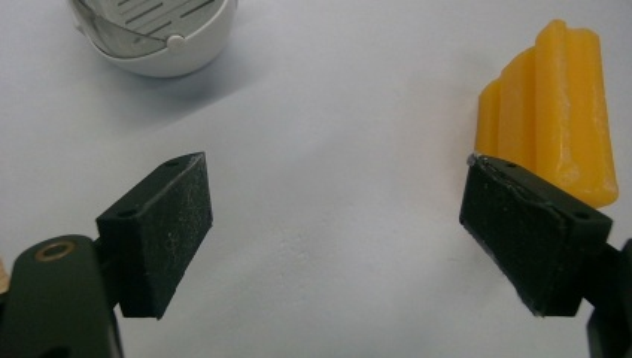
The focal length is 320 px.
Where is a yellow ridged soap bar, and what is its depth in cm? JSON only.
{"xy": [543, 130], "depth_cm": 15.9}
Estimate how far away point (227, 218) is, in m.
0.183
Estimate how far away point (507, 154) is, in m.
0.183
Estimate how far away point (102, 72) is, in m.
0.209
